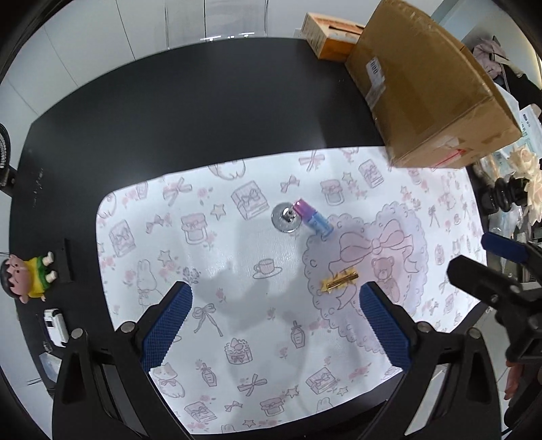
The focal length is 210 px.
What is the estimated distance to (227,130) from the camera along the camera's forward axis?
0.840ft

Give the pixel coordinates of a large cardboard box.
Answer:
(430,88)

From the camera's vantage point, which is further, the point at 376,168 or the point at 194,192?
the point at 376,168

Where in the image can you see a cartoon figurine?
(28, 276)

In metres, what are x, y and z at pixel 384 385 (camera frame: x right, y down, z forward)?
(0.177, 0.260, 0.220)

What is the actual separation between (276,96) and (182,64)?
0.198 metres

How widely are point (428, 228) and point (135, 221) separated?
433 mm

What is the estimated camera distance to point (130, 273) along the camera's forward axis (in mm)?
204

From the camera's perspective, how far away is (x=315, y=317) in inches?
9.03

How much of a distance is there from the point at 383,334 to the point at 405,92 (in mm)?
298

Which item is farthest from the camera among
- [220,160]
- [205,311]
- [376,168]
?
[376,168]

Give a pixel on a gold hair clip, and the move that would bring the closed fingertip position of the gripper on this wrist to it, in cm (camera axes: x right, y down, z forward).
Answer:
(340, 282), offset (8.0, 3.7, 10.6)

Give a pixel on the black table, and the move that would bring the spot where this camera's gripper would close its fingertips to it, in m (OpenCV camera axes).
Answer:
[169,118], offset (-0.152, -0.187, 0.116)

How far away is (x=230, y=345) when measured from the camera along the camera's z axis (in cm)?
20.8

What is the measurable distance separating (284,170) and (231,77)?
0.192m

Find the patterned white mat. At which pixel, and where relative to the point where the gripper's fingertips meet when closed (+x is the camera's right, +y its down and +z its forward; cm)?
(237, 304), offset (-4.2, 5.7, 8.9)

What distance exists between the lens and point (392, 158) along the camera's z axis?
0.907ft

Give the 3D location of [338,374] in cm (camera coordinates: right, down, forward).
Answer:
(8.7, 20.5, 21.7)

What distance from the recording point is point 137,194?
22.2cm

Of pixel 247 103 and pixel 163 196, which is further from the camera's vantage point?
pixel 247 103

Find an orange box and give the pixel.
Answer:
[330, 34]

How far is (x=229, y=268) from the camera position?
8.91 inches

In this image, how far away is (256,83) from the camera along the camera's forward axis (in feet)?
0.915
